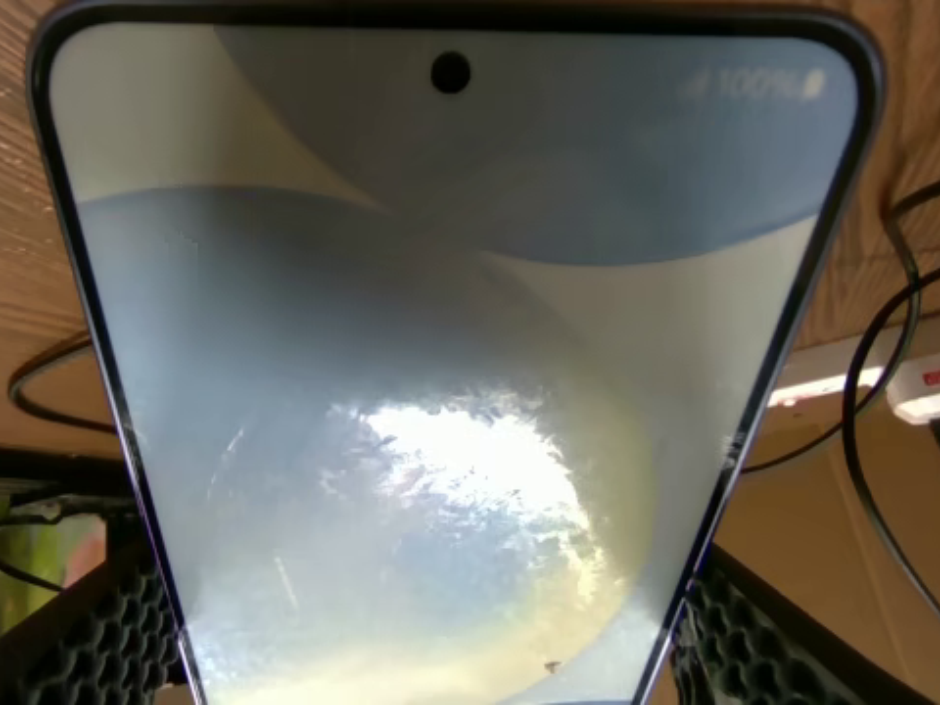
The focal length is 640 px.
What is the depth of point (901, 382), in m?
0.387
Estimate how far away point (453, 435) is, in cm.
7.6
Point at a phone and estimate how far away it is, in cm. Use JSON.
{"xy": [451, 222], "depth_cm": 6.3}
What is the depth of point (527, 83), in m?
0.056
